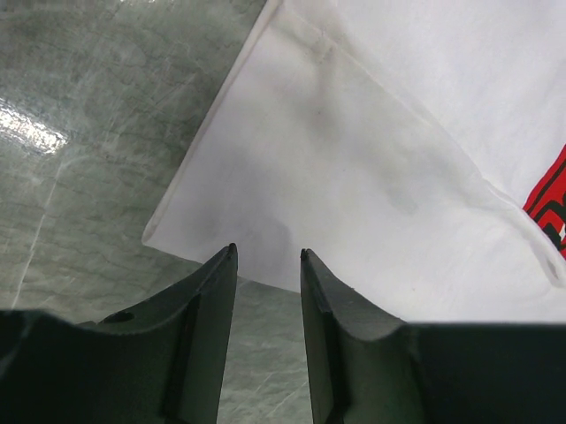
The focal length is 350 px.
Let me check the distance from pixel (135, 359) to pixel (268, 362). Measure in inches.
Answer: roughly 7.3 in
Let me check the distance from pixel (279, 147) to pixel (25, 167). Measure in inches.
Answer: roughly 4.0 in
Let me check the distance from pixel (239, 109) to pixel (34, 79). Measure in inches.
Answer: roughly 2.9 in
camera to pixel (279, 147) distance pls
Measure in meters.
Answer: roughly 0.159 m
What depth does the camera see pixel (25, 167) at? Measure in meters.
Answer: roughly 0.126 m
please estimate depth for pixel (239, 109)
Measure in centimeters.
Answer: roughly 14.5 cm
